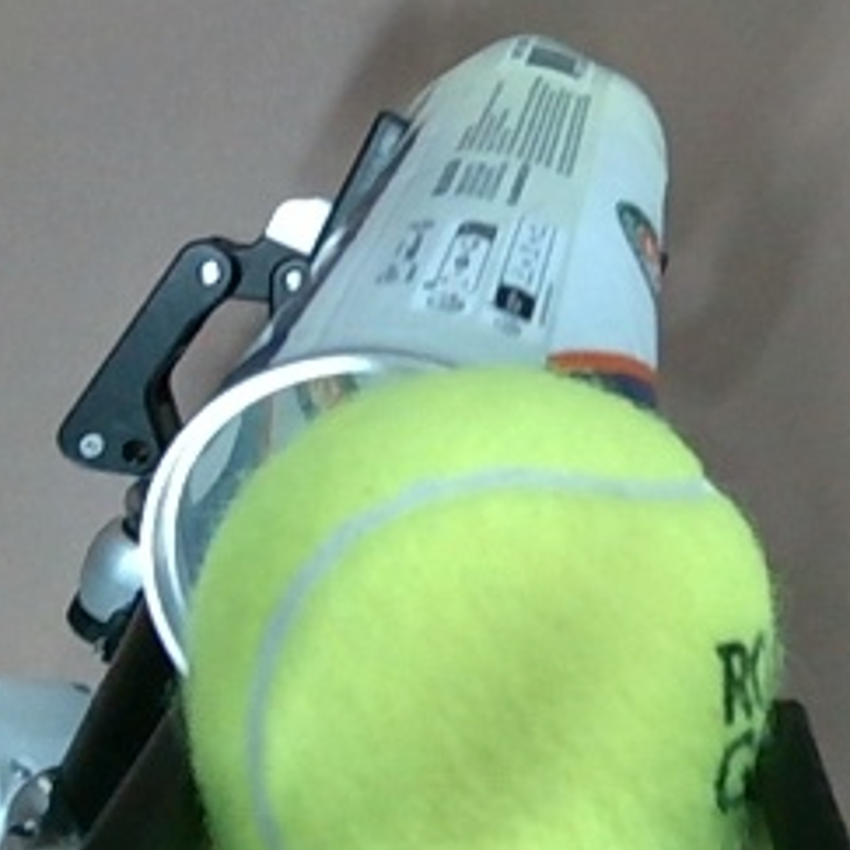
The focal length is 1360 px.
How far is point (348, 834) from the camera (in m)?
0.121
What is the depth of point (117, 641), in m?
0.334
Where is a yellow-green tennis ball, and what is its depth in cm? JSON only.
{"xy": [484, 610], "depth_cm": 12.4}
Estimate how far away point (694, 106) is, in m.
0.386
